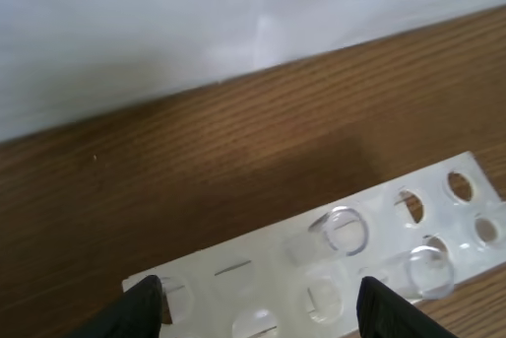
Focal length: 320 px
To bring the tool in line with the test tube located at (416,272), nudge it right.
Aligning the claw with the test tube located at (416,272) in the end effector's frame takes 7.0 centimetres to the right and 2.6 centimetres down.
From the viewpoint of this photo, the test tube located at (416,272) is 14.3 centimetres away.
